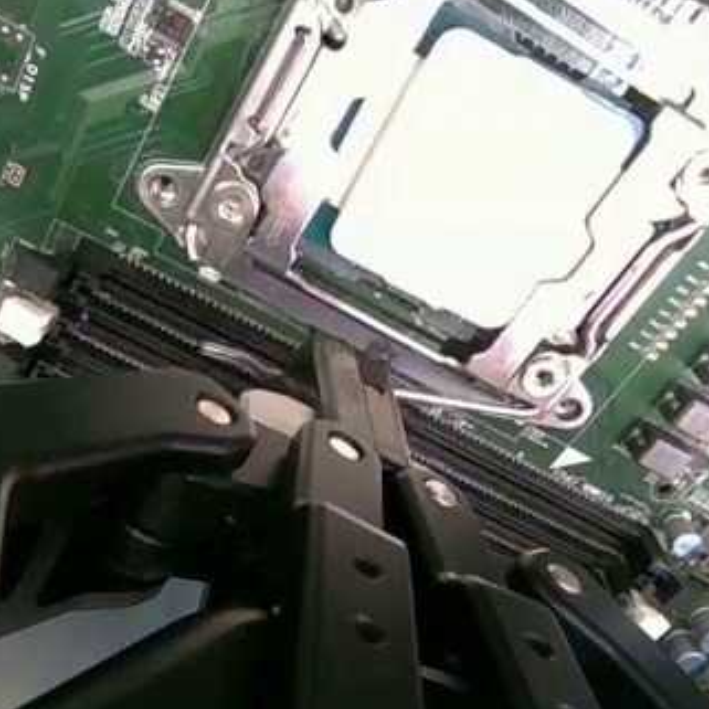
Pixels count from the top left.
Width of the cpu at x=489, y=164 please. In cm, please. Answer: approximately 4.3 centimetres
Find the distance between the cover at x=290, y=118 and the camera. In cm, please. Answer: approximately 14.8 centimetres
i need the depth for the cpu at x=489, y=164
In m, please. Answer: approximately 0.148 metres
